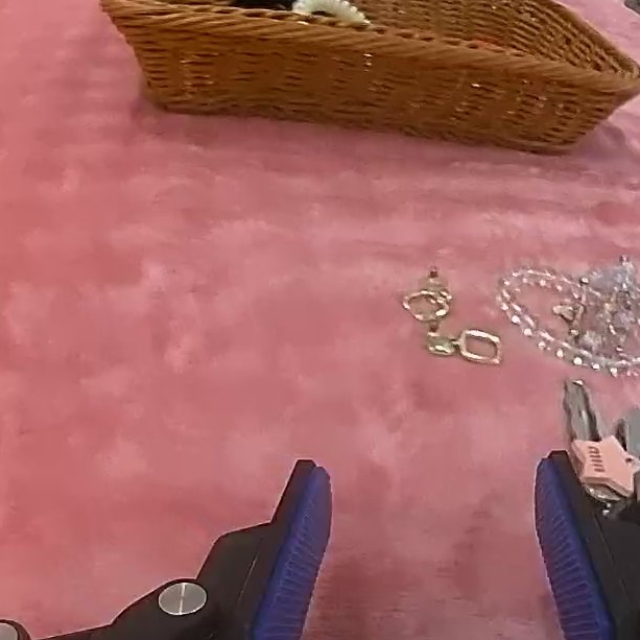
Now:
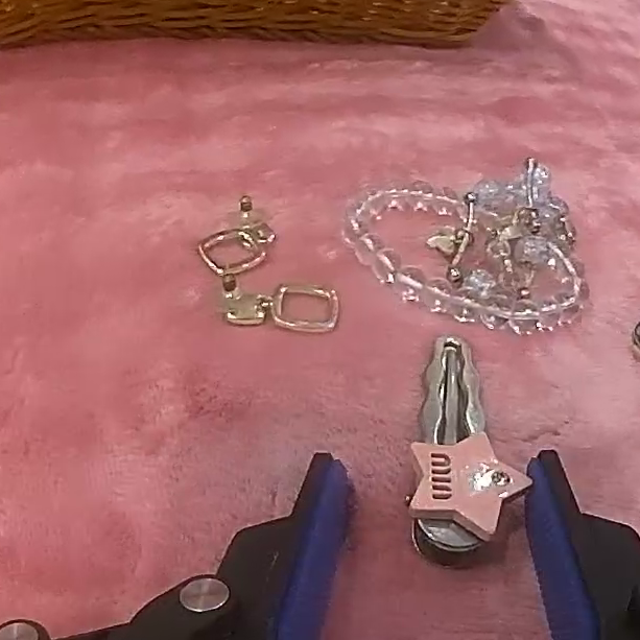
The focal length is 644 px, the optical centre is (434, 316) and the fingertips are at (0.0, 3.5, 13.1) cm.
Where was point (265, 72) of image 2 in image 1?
[422, 166]
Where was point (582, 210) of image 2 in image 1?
out of view
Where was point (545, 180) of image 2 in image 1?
[633, 271]
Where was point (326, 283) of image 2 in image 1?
[492, 332]
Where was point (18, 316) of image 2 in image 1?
[280, 333]
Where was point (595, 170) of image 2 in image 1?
out of view
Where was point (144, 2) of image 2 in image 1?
[319, 95]
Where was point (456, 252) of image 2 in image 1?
[574, 318]
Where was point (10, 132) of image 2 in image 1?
[230, 191]
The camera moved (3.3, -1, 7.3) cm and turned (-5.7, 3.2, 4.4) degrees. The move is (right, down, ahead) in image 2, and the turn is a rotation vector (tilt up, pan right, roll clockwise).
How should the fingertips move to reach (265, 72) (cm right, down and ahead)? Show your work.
In image 1: (422, 166)
Lens distortion: too large to triangulate
Estimated depth ~ 22.1 cm
Right of the camera ~ -6.3 cm
Down from the camera ~ -9.0 cm
Offset = (right, down, depth) - fingertips = (-6.3, -9.0, 22.1) - (0.0, 3.5, 13.1) = (-6.3, -12.5, 9.0) cm
Is that point where the fingertips would close? no
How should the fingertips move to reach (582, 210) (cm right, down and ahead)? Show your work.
In image 1: out of view, so can't triangulate
Estimated depth ~ 20.2 cm
Right of the camera ~ 4.8 cm
Down from the camera ~ -3.4 cm
Offset = (right, down, depth) - fingertips = (4.8, -3.4, 20.2) - (0.0, 3.5, 13.1) = (4.8, -6.9, 7.1) cm
Is that point where the fingertips would close? no
